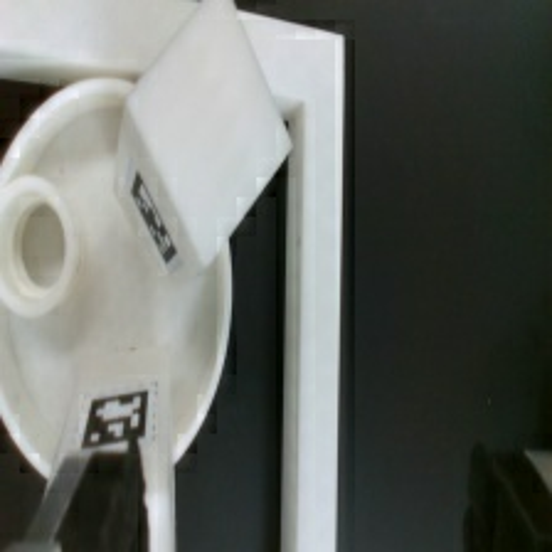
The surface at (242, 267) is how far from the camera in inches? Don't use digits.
Eight inches

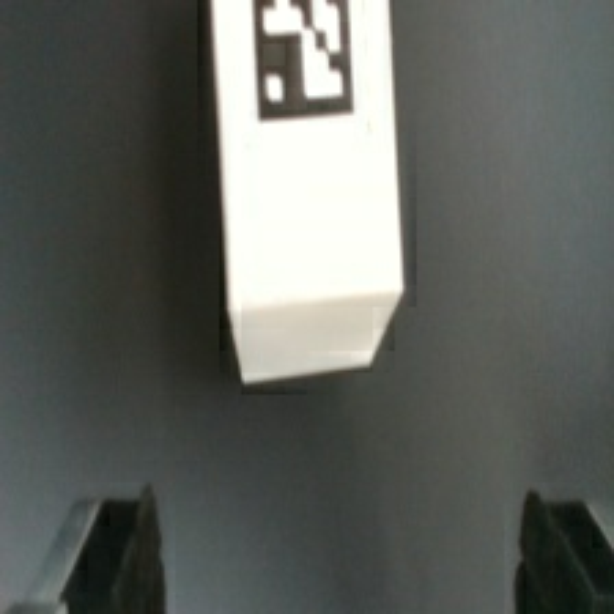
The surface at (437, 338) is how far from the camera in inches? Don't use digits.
Five inches

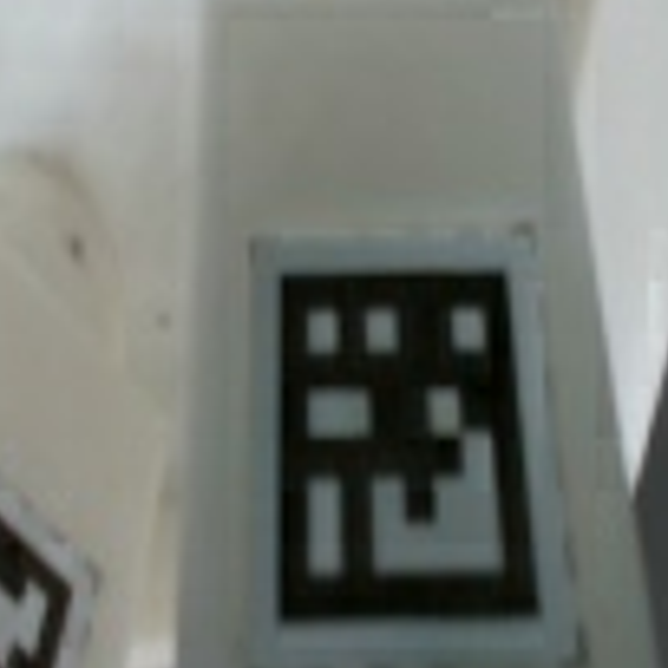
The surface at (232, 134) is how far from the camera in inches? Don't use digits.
Three inches

